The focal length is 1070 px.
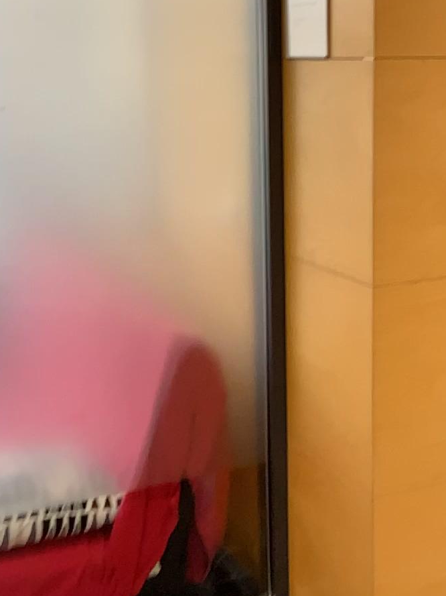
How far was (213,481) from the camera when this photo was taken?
2.92 metres

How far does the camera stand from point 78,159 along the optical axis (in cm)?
253

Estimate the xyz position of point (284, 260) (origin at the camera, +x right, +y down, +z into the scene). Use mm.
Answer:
(159, -97, 2769)

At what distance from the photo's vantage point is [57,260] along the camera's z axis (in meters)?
2.56

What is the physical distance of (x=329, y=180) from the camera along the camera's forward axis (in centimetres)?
246

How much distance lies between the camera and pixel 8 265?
2.52 meters

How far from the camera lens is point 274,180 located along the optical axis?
8.99ft

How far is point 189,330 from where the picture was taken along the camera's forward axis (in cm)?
275

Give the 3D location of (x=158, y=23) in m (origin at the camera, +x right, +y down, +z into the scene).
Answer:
(-0.15, -0.65, 2.55)

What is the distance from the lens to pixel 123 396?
8.90 ft

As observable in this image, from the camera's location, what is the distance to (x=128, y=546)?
2858mm
